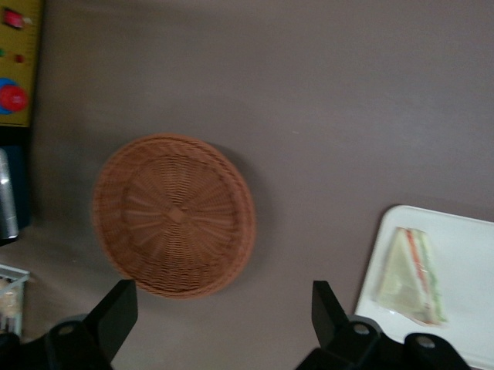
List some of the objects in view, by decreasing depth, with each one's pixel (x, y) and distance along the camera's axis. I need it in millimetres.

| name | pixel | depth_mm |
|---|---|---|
| brown wicker basket | [170, 212] | 548 |
| wrapped sandwich | [409, 287] | 526 |
| white tray | [464, 247] | 500 |

